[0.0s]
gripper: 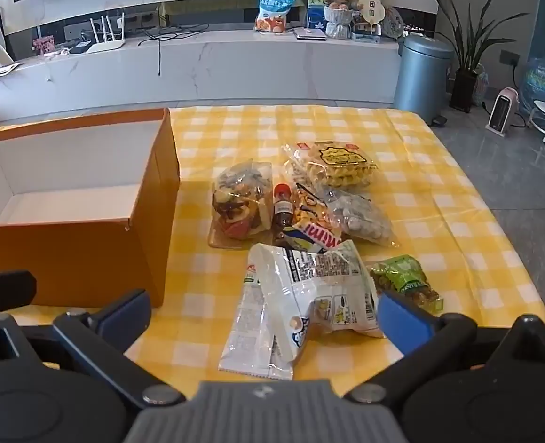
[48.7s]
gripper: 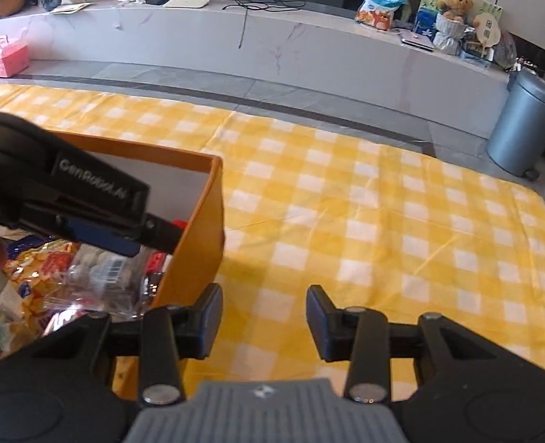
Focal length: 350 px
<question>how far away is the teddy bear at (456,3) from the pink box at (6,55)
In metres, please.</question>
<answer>about 2.29 m</answer>
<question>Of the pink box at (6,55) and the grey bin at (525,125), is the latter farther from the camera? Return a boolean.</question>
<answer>false</answer>
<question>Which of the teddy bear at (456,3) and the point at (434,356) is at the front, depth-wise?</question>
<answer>the point at (434,356)</answer>
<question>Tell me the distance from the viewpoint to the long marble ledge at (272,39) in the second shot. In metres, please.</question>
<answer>about 1.32 m</answer>
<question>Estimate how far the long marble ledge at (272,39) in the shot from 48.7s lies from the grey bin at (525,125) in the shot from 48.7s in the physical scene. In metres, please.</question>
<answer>about 1.10 m</answer>
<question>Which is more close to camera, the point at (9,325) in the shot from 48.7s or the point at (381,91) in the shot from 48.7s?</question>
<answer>the point at (9,325) in the shot from 48.7s</answer>
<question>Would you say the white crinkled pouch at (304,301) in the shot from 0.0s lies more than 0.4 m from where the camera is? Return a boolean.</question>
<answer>false</answer>
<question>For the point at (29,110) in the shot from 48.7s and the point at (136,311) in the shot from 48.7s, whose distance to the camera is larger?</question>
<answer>the point at (29,110) in the shot from 48.7s</answer>
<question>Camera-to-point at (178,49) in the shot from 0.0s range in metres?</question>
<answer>about 1.47 m</answer>
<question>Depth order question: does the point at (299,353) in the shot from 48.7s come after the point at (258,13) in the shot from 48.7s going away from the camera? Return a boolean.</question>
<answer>false</answer>
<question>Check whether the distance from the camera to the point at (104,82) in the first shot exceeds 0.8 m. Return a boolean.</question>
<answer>true</answer>
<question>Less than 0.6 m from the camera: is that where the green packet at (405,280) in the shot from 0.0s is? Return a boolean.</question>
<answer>true</answer>
